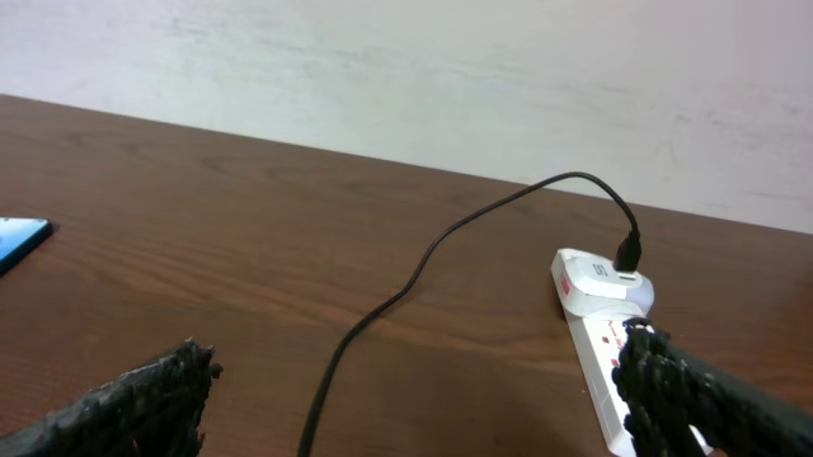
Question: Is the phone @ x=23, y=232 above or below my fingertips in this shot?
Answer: In the shot, the phone @ x=23, y=232 is above the fingertips.

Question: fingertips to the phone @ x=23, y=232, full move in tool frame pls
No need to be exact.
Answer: Move the gripper 34 cm to the left, 8 cm down and 25 cm forward.

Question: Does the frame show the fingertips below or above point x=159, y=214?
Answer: In the frame, the fingertips are below point x=159, y=214.

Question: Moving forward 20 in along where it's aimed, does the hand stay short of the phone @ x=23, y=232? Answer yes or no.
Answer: no

